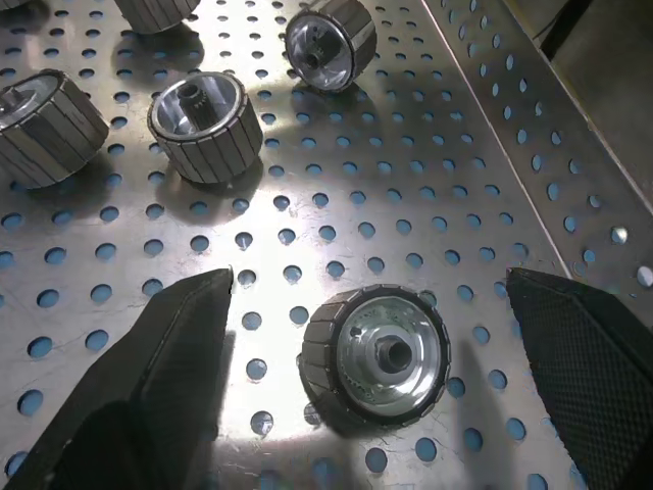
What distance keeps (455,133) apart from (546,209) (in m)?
0.051

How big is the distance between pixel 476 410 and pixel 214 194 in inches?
4.45

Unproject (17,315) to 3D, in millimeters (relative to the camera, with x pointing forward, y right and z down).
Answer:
(114, -91, 20)

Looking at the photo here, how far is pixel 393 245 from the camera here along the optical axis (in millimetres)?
144

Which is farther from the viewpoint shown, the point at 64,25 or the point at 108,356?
the point at 64,25

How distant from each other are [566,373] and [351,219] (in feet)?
0.283

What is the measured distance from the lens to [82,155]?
0.127 metres

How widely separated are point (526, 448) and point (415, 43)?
191 mm

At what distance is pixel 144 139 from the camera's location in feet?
0.502

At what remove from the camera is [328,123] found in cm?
17.0

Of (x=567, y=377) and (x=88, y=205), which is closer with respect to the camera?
(x=567, y=377)

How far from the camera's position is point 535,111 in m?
0.162

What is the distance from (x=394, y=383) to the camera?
4.02 inches

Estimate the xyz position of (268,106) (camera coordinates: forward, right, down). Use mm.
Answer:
(172, -27, -61)

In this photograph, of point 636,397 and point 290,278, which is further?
point 290,278

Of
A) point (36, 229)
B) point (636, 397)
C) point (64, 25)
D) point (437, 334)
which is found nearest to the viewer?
point (636, 397)

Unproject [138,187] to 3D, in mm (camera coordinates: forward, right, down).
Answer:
(142, -69, -22)

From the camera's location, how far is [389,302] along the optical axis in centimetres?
11.2

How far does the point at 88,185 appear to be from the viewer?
140 mm

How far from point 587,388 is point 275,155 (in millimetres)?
127

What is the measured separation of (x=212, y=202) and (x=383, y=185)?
2.57 inches

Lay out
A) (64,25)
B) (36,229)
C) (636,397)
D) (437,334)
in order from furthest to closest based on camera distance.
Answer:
(64,25) → (36,229) → (437,334) → (636,397)

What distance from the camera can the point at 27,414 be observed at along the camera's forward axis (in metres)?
0.102
